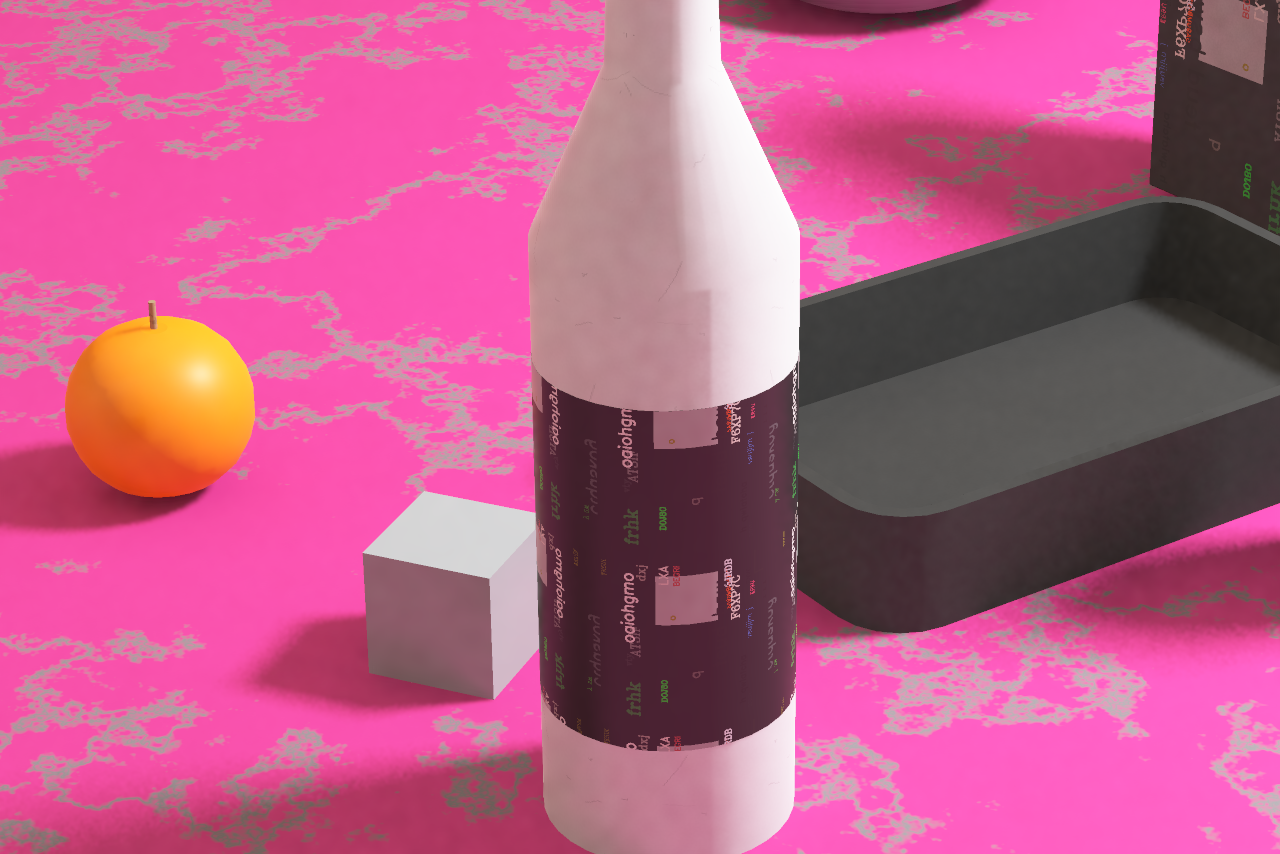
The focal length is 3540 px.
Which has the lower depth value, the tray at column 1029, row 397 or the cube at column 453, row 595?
cube

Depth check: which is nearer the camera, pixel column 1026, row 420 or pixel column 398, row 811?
pixel column 398, row 811

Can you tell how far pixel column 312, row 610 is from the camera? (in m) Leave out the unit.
1.17

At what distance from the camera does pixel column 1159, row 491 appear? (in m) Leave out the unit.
1.19

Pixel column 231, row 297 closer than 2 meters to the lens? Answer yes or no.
Yes.

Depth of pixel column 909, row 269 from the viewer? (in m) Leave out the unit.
1.31

